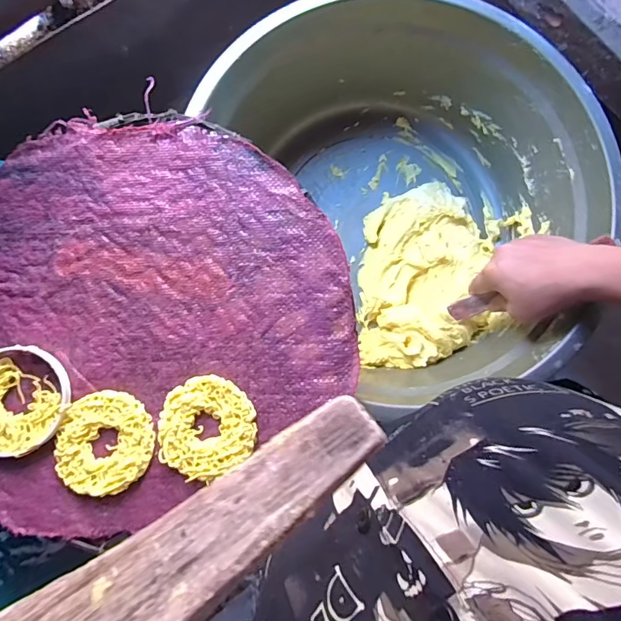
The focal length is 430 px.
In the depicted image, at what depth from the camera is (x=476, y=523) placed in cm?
24.1

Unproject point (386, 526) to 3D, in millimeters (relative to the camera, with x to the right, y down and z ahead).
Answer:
(44, 121, 269)

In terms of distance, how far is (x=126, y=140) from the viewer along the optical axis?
1.222 ft

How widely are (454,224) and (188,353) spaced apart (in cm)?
36.3

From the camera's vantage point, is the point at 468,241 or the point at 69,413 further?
the point at 468,241

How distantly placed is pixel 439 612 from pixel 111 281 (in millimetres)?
329

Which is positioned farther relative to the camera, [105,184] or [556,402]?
[105,184]

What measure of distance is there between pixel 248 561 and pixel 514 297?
1.087ft

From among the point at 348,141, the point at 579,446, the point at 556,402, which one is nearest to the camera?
the point at 579,446

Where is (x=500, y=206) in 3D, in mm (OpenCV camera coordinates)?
(247, -138, 548)

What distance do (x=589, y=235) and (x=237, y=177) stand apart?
0.34 meters

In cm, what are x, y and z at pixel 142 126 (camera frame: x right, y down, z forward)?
(-15.0, -16.5, 37.0)

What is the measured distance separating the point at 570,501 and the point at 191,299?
29.6 cm

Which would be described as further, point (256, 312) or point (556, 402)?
point (256, 312)

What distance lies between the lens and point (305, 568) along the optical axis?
288 millimetres

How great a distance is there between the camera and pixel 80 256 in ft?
1.26

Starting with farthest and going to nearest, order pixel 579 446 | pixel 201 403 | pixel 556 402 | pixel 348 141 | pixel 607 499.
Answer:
pixel 348 141 > pixel 201 403 > pixel 556 402 > pixel 579 446 > pixel 607 499

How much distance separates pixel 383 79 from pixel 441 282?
0.27 metres

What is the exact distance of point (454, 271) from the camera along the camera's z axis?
0.51m

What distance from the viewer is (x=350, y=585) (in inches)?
10.38

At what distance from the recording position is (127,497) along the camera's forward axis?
379 mm

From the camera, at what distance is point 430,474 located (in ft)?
0.91

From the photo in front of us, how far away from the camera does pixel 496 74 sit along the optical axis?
445 millimetres
